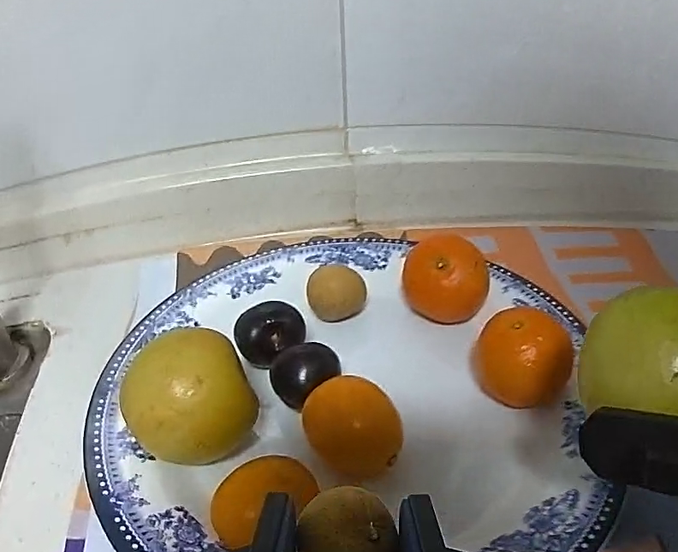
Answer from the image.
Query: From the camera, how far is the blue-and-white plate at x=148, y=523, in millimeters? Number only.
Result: 151
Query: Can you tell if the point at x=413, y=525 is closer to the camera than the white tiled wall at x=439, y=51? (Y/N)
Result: Y
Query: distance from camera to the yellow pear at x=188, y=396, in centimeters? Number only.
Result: 16.3
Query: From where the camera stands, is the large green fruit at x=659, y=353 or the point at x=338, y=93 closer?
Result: large green fruit at x=659, y=353
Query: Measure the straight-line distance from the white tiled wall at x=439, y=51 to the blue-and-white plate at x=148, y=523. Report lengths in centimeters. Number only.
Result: 28.8
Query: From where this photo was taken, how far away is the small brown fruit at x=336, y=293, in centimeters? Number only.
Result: 24.2
